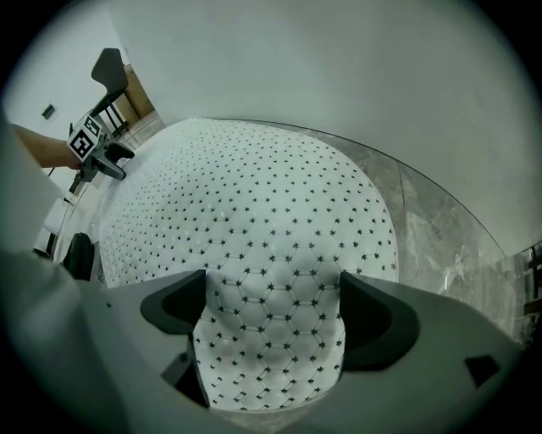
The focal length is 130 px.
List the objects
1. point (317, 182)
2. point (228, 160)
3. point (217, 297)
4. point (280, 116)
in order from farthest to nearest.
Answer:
point (280, 116)
point (228, 160)
point (317, 182)
point (217, 297)

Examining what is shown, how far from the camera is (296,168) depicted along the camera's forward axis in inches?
5.99

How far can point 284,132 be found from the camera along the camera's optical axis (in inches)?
7.51

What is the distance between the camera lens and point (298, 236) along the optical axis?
0.12 meters

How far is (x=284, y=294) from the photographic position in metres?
0.09

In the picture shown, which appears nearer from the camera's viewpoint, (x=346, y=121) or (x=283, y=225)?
(x=283, y=225)

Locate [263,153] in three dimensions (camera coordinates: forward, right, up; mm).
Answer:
(170, -13, 84)

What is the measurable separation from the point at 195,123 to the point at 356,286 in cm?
43.7

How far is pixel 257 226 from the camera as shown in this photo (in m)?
0.12

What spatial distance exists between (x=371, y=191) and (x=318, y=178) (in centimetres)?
6.5

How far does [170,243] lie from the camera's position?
12.5cm

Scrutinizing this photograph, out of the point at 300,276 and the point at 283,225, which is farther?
the point at 283,225

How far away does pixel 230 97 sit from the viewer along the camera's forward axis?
205 millimetres

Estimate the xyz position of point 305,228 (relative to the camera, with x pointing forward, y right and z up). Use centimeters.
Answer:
(11.7, 3.0, -1.4)

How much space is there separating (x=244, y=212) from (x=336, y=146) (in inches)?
6.73

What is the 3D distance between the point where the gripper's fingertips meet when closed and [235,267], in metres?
0.03

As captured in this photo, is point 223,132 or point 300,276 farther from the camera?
point 223,132

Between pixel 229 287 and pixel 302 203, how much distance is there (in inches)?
4.17

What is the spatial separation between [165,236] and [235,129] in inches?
8.41

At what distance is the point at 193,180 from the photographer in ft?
0.54

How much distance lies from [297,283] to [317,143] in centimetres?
18.6

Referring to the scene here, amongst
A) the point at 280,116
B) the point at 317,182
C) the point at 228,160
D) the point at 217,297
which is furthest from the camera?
the point at 280,116

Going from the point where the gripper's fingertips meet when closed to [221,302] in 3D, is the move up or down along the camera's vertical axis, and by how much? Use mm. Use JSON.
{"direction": "down", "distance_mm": 24}

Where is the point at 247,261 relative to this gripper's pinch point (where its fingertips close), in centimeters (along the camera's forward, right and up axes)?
(0.3, -1.6, 1.0)

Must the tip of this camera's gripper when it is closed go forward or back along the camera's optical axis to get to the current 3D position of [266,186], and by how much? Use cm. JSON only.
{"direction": "forward", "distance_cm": 3.8}

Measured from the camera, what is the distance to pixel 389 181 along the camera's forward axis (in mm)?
130

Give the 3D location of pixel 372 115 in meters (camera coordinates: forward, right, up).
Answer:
(0.126, 0.139, 0.137)
